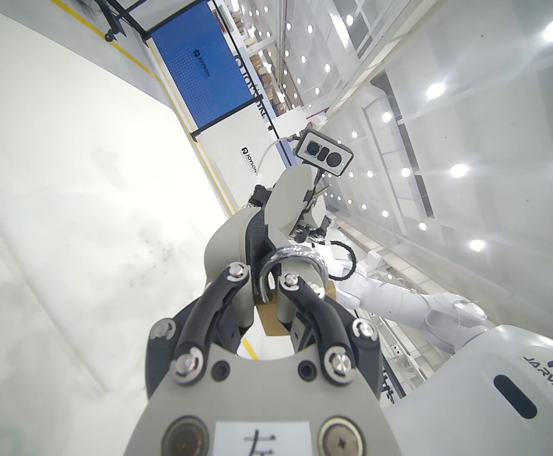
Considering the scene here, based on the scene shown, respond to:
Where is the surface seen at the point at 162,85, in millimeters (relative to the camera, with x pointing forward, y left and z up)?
(2660, 1419, 1918)

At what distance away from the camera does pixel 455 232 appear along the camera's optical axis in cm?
441.5

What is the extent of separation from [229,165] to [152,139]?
279.9cm

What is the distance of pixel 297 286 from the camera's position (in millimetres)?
90

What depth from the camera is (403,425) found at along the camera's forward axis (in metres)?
0.321

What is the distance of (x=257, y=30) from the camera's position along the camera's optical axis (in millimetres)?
5456

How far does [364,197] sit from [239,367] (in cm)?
719.8

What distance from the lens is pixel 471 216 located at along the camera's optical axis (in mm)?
3946

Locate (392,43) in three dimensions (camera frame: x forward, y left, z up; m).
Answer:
(3.586, -2.338, 3.464)

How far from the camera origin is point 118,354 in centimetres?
20.4

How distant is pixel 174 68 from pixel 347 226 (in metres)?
6.454

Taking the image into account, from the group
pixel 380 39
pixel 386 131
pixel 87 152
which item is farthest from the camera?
pixel 386 131

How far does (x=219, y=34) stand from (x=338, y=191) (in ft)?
18.366

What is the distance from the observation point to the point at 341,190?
22.965 feet

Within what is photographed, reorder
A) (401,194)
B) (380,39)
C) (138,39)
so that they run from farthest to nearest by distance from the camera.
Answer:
(401,194) > (380,39) > (138,39)

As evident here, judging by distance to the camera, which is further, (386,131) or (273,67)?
(273,67)

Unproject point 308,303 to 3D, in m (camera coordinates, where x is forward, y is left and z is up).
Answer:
(0.082, -0.016, -0.030)

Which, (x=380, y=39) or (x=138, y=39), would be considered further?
(x=380, y=39)

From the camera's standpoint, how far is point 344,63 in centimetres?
441.5

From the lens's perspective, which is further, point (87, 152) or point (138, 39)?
point (138, 39)

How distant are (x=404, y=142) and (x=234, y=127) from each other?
3.955 meters

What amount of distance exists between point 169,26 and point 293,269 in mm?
3986

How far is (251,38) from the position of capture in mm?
5265
